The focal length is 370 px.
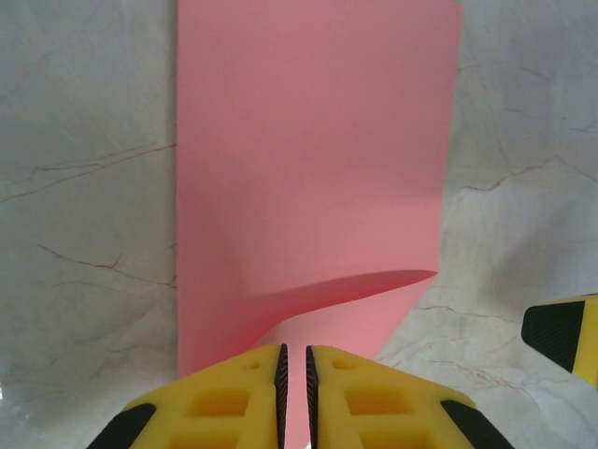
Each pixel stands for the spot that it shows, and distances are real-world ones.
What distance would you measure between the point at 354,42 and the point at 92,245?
0.094 meters

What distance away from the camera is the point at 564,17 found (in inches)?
6.28

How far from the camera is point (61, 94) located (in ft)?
0.260

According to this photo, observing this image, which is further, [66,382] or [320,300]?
[320,300]

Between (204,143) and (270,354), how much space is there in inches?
2.17

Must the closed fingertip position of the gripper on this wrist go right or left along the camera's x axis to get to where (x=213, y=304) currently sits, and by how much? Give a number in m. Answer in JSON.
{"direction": "left", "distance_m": 0.024}

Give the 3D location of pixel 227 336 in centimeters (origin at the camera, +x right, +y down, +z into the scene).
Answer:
(-1.9, 3.3, 10.8)

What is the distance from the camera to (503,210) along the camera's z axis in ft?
0.530

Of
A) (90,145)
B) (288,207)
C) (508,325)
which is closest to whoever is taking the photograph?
(90,145)

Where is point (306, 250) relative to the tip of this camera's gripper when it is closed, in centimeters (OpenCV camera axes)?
(0.3, -2.7, 2.3)

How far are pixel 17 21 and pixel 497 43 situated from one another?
6.10 inches

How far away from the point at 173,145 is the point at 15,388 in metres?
0.068

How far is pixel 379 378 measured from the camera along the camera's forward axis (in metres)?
0.072

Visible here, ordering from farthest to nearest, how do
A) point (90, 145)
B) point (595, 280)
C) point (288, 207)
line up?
point (595, 280) → point (288, 207) → point (90, 145)

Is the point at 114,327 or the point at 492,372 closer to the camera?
the point at 114,327

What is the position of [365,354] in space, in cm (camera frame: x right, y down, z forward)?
(2.7, 4.8, 13.6)

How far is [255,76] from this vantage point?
0.325 feet

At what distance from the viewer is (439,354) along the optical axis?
157 millimetres

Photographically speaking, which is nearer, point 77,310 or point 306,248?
point 77,310

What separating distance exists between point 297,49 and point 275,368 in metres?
0.084

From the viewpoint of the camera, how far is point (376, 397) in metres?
0.071

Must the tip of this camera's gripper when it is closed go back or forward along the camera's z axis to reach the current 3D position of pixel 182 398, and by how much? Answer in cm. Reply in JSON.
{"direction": "back", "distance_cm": 2.7}

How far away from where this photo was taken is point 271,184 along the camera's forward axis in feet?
0.349

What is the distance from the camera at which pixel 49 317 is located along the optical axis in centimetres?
8.5

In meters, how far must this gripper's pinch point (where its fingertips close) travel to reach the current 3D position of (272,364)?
0.017

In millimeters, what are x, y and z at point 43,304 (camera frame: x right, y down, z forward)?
(-58, 18, 84)

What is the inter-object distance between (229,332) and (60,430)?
47 mm
